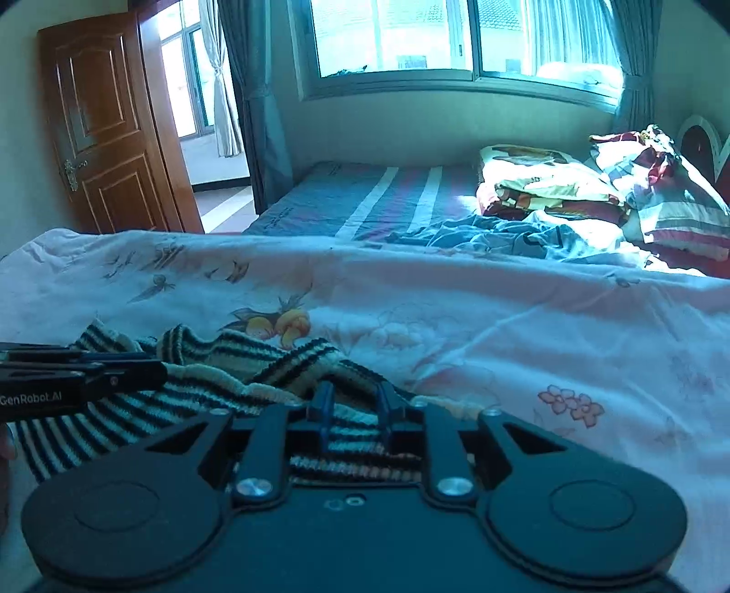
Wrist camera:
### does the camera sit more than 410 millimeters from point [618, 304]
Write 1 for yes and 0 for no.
0

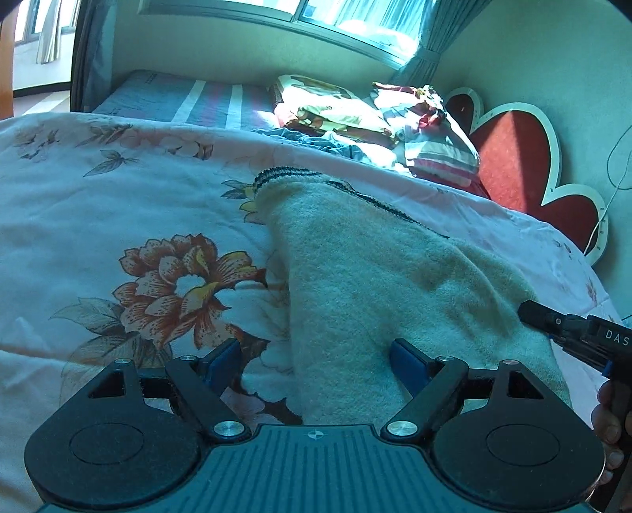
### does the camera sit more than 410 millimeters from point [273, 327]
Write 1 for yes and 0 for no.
0

